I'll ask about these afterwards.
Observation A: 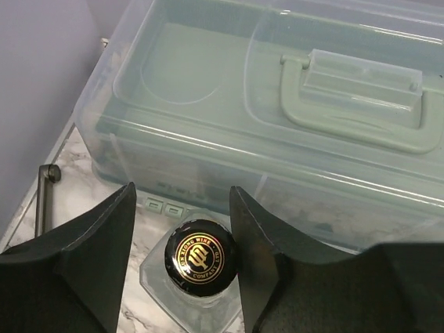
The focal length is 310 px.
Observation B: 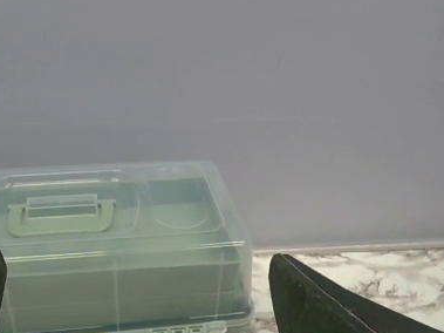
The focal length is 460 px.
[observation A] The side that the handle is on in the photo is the right.
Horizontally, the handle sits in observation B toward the left.
